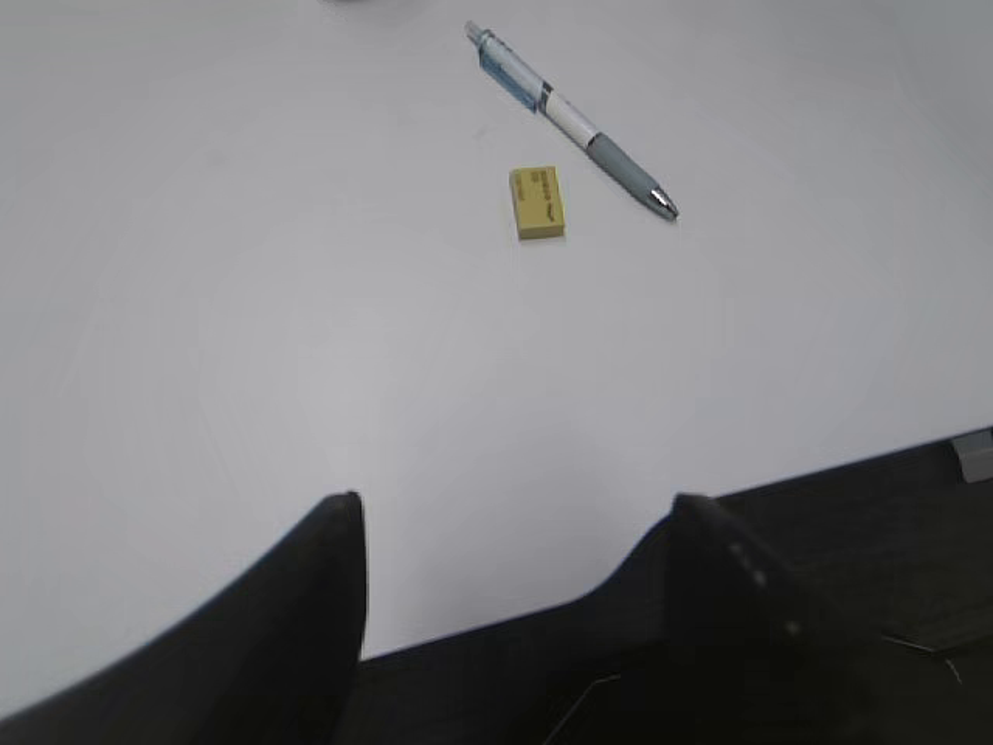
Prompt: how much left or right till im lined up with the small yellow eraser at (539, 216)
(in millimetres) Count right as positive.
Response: +15

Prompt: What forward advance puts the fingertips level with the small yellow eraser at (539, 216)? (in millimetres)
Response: 248

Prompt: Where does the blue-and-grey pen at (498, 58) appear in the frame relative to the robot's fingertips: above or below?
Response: above

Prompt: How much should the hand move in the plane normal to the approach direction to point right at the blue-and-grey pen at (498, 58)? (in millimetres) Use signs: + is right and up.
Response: (-3, +69)

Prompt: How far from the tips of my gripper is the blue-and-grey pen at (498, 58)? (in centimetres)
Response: 31.8

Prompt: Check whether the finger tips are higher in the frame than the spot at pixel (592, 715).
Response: yes

